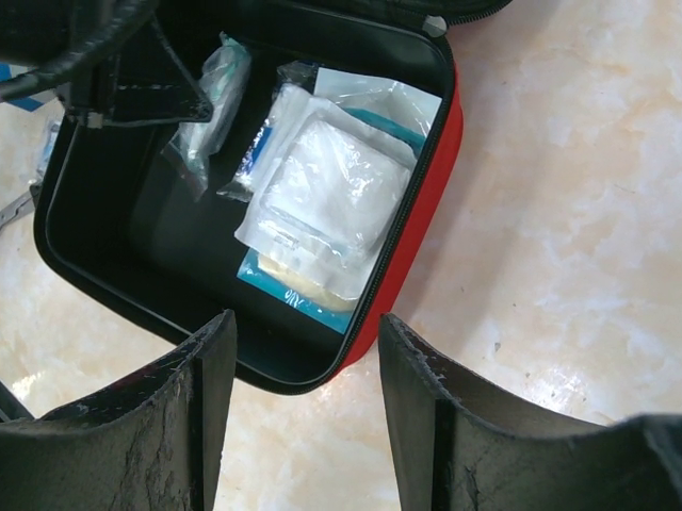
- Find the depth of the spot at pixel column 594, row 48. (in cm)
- That's 31.0 centimetres.
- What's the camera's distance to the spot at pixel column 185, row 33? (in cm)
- 37.0 centimetres.
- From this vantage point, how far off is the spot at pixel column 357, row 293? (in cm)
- I'd estimate 31.4 centimetres.
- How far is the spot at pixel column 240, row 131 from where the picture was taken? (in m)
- Its depth is about 0.369 metres.
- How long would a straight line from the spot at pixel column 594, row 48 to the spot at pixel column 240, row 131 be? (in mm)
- ~258 millimetres
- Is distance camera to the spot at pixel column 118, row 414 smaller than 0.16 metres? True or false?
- true
